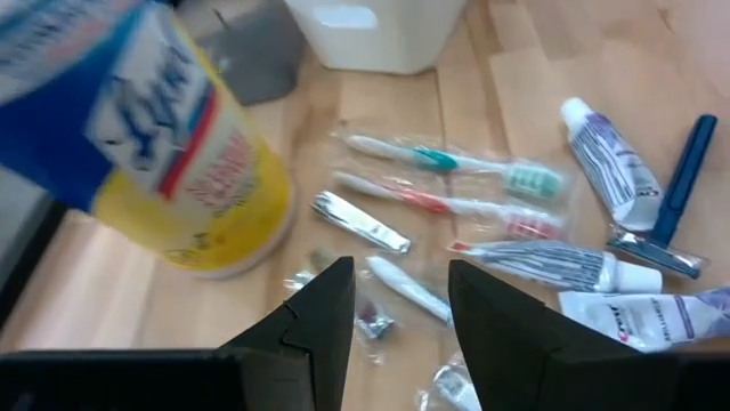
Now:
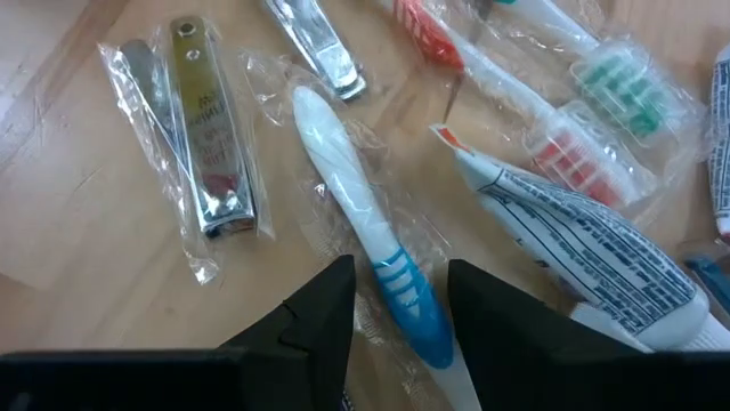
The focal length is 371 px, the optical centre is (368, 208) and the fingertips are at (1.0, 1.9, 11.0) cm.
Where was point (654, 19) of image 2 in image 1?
[528, 139]
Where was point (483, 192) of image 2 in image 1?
[485, 262]
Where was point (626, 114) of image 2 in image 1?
[537, 191]
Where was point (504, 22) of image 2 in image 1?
[458, 179]
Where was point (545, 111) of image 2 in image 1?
[498, 210]
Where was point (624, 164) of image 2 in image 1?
[549, 214]
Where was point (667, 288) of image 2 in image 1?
[591, 262]
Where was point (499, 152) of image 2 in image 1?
[489, 239]
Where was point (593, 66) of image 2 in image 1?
[509, 178]
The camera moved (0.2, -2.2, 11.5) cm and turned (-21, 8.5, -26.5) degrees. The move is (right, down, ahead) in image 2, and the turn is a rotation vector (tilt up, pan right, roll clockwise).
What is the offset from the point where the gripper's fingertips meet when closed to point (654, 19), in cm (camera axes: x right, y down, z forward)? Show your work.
In image 1: (528, 139)
Lens distortion: small
With the camera's turn undone = (528, 139) rotated by (21, -8.5, 26.5) degrees = (526, 71)
Parallax in x = 526 − 654 = -128 px
Pixels from centre = 526 − 368 = 158 px
Depth = (focal length × move right − pixels from centre × move ahead) / parallax = (371 × 0.2 − 158 × 11.5) / (-128) = (74.2 − 1817) / (-128) = -1742.8 / (-128) = 13.6 cm
Right of the camera ≈ 10.6 cm
Down from the camera ≈ -7.0 cm
From the fingertips = (right, down, depth) − fingertips = (10.6, -7.0, 13.6) − (1.0, 1.9, 11.0) = (9.6, -8.9, 2.6) cm
Would the fingertips close on that exact spot? no
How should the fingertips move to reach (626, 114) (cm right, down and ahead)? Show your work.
In image 1: (537, 191)
Lens distortion: small
With the camera's turn undone = (537, 191) rotated by (21, -8.5, 26.5) degrees = (503, 124)
Parallax in x = 503 − 626 = -123 px
Pixels from centre = 503 − 368 = 135 px
Depth = (focal length × move right − pixels from centre × move ahead) / parallax = (371 × 0.2 − 135 × 11.5) / (-123) = (74.2 − 1552.5) / (-123) = -1478.3 / (-123) = 12.0 cm
Right of the camera ≈ 8.5 cm
Down from the camera ≈ -3.1 cm
From the fingertips = (right, down, depth) − fingertips = (8.5, -3.1, 12.0) − (1.0, 1.9, 11.0) = (7.5, -5.0, 1.0) cm
Would the fingertips close on that exact spot? no
